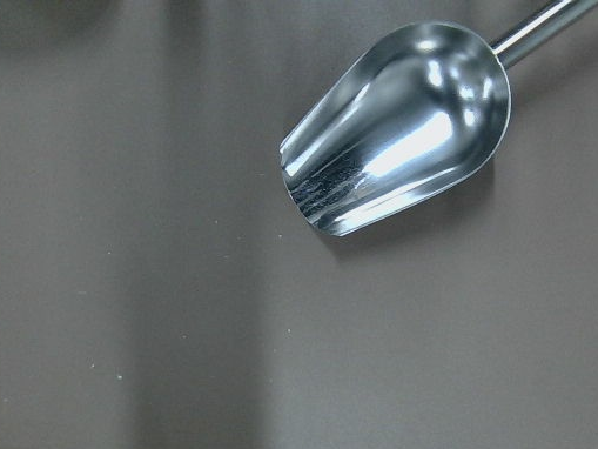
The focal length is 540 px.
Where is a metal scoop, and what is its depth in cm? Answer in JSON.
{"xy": [404, 124], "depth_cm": 33.4}
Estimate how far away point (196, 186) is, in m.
0.363
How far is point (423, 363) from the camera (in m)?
0.363
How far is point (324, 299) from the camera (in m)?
0.363
